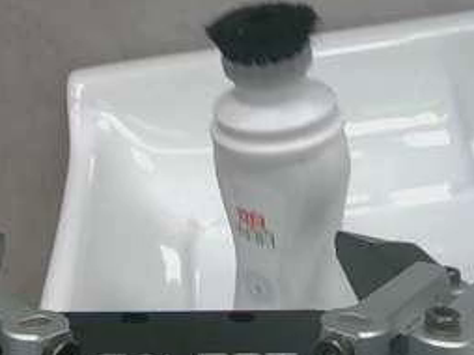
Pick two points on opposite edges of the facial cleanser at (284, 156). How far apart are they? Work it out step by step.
Actual size: about 3.7 cm
Edges: (215, 163), (347, 151)
Size in the image = sqrt((347 - 215)^2 + (163 - 151)^2) = 133 px
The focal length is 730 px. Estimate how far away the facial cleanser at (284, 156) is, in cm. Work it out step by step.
Depth = focal length * actual size / size in the image = 730 * 3.7 / 133 = 20.3 cm
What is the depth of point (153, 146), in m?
0.392
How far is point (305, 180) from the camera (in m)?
0.202
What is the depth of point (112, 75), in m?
0.412
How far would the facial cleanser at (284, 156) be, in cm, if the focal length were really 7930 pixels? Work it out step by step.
Depth = focal length * actual size / size in the image = 7930 * 3.7 / 133 = 220.6 cm
